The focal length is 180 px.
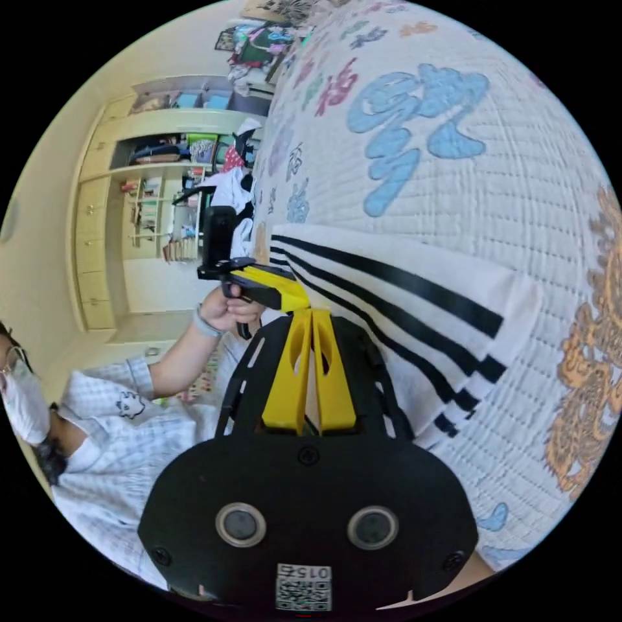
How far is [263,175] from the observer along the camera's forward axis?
0.443m

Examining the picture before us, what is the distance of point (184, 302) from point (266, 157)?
8.709ft

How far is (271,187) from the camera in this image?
1.197 ft

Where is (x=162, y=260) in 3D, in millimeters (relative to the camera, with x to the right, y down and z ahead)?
(-2081, -774, 1972)

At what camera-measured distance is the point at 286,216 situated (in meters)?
0.282

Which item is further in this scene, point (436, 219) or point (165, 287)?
point (165, 287)

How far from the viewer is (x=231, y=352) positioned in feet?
1.440

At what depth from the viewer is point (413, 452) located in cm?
4.2

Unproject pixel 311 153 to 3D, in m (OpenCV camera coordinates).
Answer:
(-0.001, -0.231, 0.198)

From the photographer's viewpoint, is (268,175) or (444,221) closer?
(444,221)

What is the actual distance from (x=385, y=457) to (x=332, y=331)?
0.224 feet

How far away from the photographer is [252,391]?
0.225 feet

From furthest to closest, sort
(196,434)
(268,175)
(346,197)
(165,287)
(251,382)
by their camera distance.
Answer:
(165,287)
(268,175)
(196,434)
(346,197)
(251,382)

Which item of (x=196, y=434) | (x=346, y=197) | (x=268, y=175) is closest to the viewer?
(x=346, y=197)

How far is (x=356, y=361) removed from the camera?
0.269 feet

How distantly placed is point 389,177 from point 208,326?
0.324 m

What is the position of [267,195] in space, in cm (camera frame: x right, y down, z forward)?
(-11.5, -31.0, 40.1)

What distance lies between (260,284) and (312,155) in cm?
19.9

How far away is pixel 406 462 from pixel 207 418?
324mm

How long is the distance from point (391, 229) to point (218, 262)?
224 mm

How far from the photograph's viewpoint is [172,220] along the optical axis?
5.884 ft

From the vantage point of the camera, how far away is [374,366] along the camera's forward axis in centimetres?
8.0

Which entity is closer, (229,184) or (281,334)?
(281,334)
